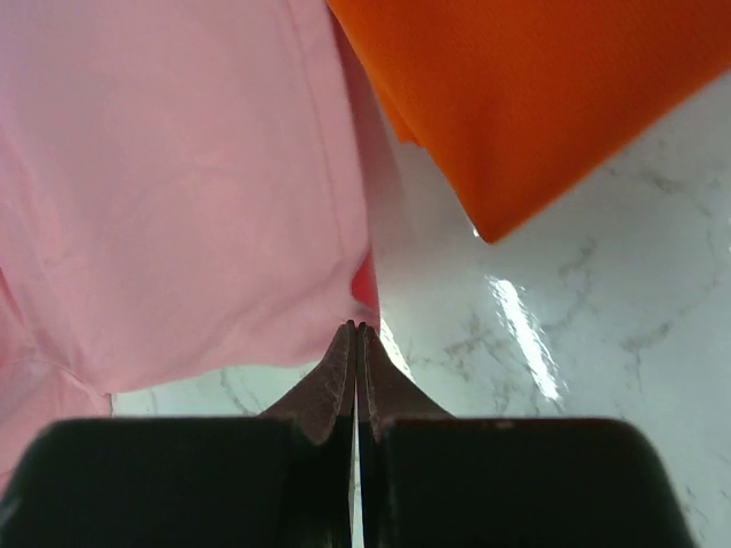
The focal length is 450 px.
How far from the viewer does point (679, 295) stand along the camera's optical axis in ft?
0.451

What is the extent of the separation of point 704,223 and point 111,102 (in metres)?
0.290

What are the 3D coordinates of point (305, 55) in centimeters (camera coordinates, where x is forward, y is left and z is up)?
(19.0, 2.5, 9.4)

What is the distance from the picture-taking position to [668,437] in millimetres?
152

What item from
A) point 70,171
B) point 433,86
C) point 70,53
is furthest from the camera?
point 70,171

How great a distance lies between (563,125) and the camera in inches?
4.03

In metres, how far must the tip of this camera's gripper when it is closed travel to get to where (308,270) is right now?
0.083

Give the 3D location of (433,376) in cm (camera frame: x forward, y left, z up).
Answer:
(20.1, -3.2, -4.6)

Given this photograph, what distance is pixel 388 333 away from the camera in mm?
208

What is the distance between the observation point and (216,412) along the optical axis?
32.4 cm

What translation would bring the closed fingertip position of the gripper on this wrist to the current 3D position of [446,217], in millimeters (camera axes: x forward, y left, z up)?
(24, -34, 43)

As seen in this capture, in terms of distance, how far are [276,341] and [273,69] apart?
0.467ft

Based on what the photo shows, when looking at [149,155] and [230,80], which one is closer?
[230,80]

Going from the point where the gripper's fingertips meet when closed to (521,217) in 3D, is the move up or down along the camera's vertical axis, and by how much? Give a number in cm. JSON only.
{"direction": "up", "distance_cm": 3.6}

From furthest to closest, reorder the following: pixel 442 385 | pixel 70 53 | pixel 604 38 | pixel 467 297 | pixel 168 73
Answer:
pixel 70 53 > pixel 168 73 > pixel 442 385 > pixel 467 297 > pixel 604 38

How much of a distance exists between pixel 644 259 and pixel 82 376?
410 mm

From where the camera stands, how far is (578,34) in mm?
92

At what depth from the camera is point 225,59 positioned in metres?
0.211

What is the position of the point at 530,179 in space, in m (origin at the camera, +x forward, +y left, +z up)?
(0.113, -0.042, 0.024)

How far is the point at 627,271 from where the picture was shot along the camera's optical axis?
144 mm

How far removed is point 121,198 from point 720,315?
30.7cm

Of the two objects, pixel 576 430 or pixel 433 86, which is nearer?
pixel 576 430

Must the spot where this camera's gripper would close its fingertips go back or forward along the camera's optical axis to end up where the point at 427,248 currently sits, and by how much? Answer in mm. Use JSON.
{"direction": "forward", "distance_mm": 33}

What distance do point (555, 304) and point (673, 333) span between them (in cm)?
3.6

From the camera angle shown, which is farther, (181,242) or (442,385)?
(181,242)

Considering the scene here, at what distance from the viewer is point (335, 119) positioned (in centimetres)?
19.2

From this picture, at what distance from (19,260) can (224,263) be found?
0.222m
